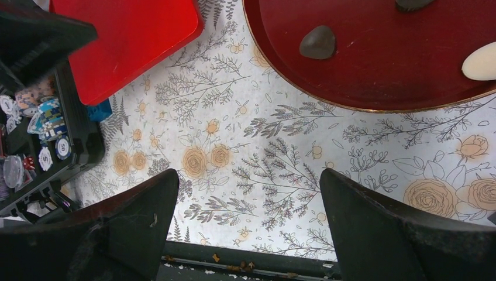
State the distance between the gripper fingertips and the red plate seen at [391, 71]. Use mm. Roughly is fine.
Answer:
176 mm
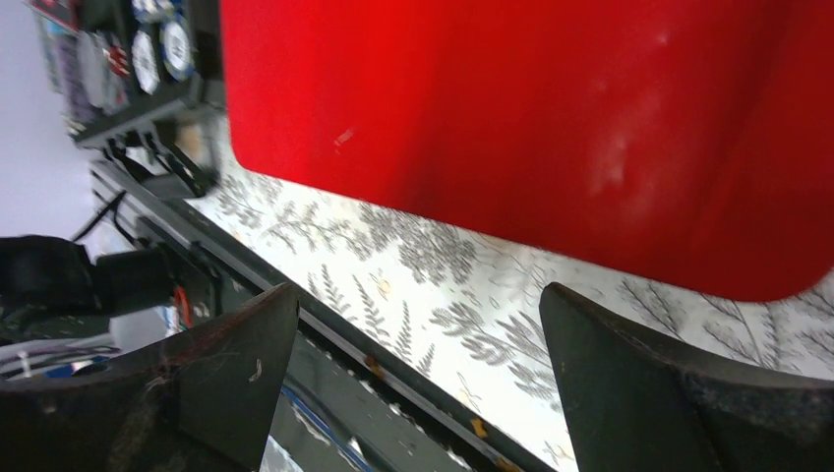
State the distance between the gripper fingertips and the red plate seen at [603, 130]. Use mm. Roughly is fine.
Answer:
87 mm
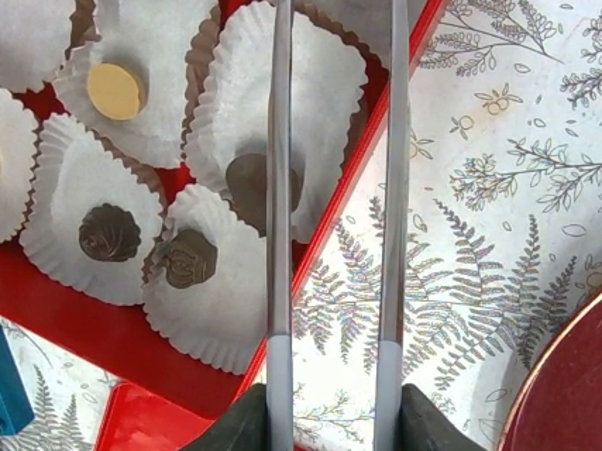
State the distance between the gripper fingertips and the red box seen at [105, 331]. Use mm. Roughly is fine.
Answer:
178 mm
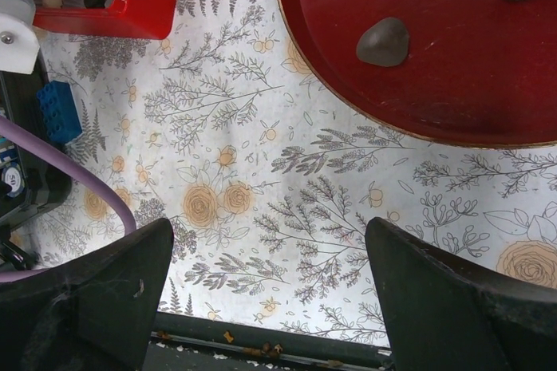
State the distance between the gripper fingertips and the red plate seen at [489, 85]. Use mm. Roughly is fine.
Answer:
178 mm
